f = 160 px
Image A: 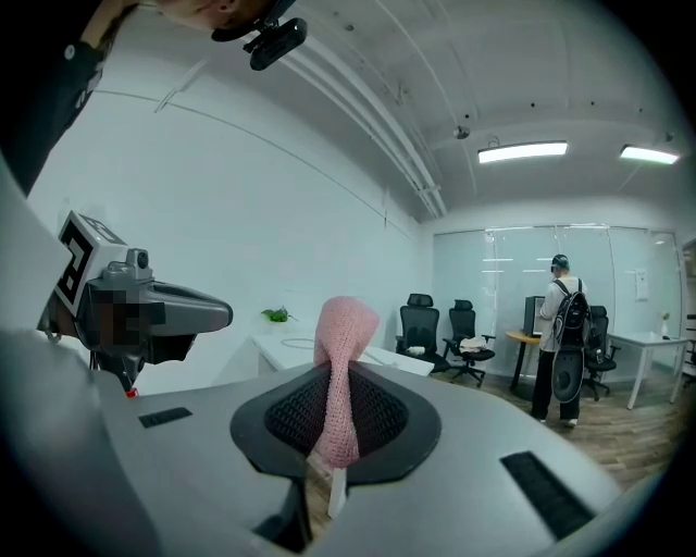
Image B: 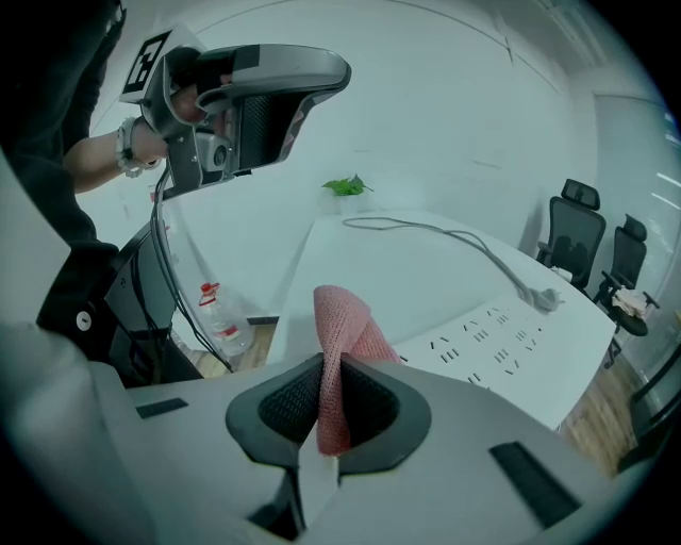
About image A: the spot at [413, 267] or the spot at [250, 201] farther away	spot at [413, 267]
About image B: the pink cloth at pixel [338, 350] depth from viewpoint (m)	0.1
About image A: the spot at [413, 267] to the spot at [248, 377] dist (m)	2.8
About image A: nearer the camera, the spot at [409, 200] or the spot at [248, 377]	spot at [248, 377]
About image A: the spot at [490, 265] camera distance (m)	2.2
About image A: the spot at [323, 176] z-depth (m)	1.4
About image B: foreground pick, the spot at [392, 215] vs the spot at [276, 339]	spot at [276, 339]
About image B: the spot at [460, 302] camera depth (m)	0.2
